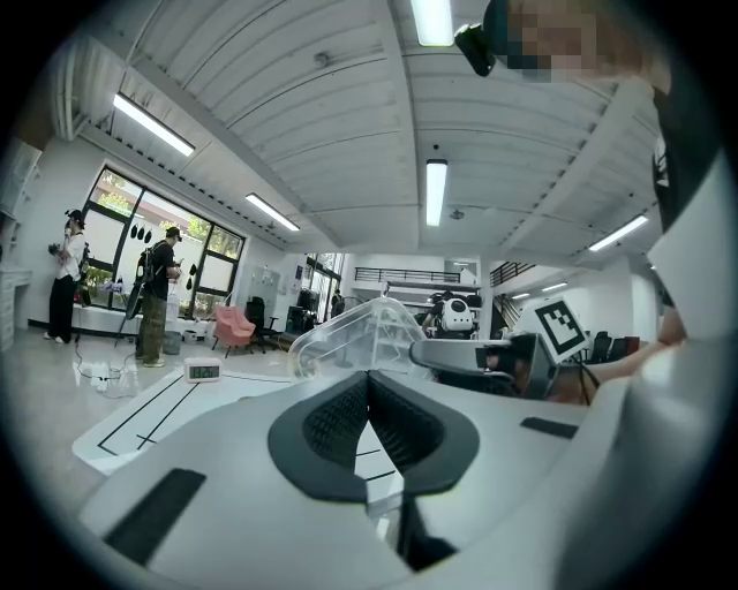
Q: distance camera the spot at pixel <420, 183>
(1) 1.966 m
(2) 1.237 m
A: (1) 1.966 m
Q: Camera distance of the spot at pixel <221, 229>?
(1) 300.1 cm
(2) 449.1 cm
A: (1) 300.1 cm
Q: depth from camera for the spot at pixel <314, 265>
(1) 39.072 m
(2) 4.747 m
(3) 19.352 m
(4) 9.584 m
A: (2) 4.747 m
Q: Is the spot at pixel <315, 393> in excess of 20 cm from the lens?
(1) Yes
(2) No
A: (2) No
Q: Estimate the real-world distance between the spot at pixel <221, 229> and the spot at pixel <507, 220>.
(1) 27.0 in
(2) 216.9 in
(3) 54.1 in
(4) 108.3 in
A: (2) 216.9 in
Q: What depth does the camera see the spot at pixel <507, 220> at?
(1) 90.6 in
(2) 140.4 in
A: (1) 90.6 in
